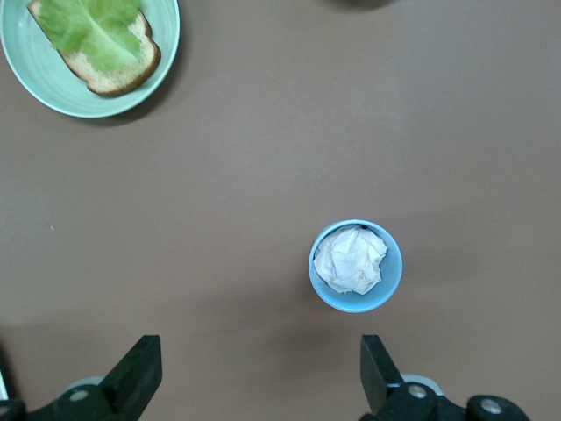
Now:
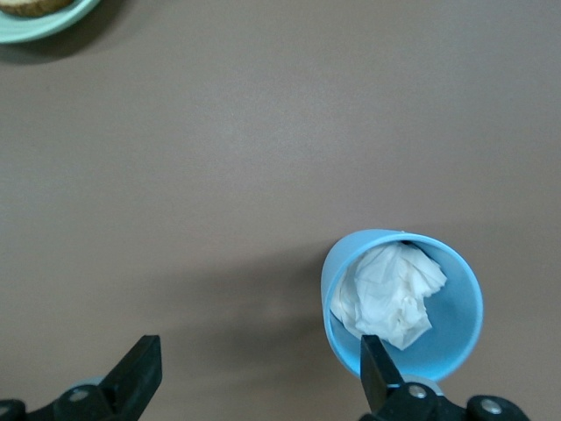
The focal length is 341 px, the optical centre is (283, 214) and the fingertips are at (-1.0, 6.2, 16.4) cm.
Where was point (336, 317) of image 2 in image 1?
[322, 278]
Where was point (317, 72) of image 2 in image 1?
[304, 117]
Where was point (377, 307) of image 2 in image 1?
[346, 269]
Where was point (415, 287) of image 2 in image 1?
[371, 255]
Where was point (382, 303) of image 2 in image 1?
[349, 266]
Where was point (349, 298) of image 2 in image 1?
[329, 265]
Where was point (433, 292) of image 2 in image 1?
[382, 258]
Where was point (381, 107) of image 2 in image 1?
[349, 137]
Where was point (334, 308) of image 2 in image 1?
[319, 272]
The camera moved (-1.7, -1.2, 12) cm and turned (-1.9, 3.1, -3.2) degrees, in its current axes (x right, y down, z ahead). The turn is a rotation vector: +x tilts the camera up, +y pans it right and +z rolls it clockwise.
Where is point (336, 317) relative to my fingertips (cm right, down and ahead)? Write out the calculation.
Match in image 1: (322, 278)
Lens distortion: small
Corrected for the turn = (322, 278) rotated by (1.9, -3.1, 3.2) degrees = (300, 268)
Parallax in y = 268 - 317 = -49 px
Pixels from centre = 268 - 214 = 54 px
Depth = (focal length * move down - pixels from centre * move ahead) / parallax = (341 * (-1.2) - 54 * 12) / (-49) = (-409.2 - 648) / (-49) = -1057.2 / (-49) = 21.6 cm
Right of the camera = (x - centre x) * depth / focal length = (336 - 283) * 21.6 / 341 = 3.4 cm
Down from the camera = (y - centre y) * depth / focal length = (317 - 214) * 21.6 / 341 = 6.5 cm
From the fingertips = (right, down, depth) - fingertips = (3.4, 6.5, 21.6) - (-1.0, 6.2, 16.4) = (4.4, 0.3, 5.2) cm
Would the fingertips close on that exact spot? no
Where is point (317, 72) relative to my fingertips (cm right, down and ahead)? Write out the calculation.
Match in image 1: (304, 117)
Lens distortion: small
Corrected for the turn = (304, 117) rotated by (1.9, -3.1, 3.2) degrees = (291, 106)
Parallax in y = 106 - 72 = 34 px
Pixels from centre = 106 - 214 = -108 px
Depth = (focal length * move down - pixels from centre * move ahead) / parallax = (341 * (-1.2) - (-108) * 12) / 34 = (-409.2 - (-1296)) / 34 = 886.8 / 34 = 26.1 cm
Right of the camera = (x - centre x) * depth / focal length = (317 - 283) * 26.1 / 341 = 2.6 cm
Down from the camera = (y - centre y) * depth / focal length = (72 - 214) * 26.1 / 341 = -10.9 cm
From the fingertips = (right, down, depth) - fingertips = (2.6, -10.9, 26.1) - (-1.0, 6.2, 16.4) = (3.6, -17.1, 9.7) cm
Would the fingertips close on that exact spot? no
